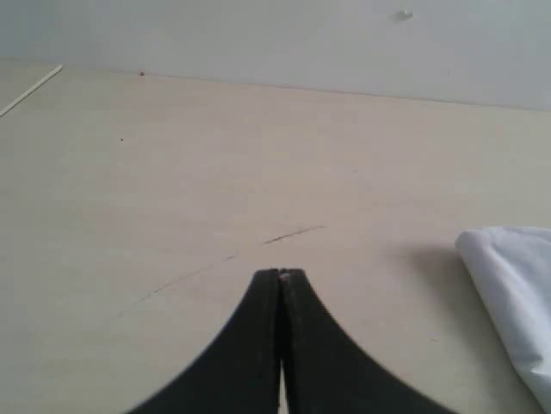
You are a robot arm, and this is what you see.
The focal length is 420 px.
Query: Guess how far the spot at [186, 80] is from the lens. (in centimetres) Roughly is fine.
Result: 67 cm
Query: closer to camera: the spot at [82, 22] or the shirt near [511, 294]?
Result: the shirt near [511, 294]
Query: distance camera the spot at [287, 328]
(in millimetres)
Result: 91 mm
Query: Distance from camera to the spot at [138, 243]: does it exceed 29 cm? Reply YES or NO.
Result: YES
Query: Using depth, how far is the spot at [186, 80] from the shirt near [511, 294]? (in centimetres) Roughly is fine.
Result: 53 cm
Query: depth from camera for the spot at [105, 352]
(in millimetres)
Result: 288 mm
